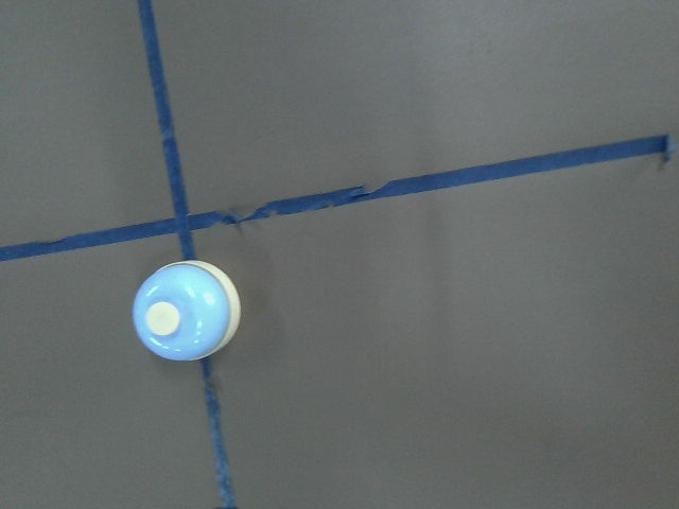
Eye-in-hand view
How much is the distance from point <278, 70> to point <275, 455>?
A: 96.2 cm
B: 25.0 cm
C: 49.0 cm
B
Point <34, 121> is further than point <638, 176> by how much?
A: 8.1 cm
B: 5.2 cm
B
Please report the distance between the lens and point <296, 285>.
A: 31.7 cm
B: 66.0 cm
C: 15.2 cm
A
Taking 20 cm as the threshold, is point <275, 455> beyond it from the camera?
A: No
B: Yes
B
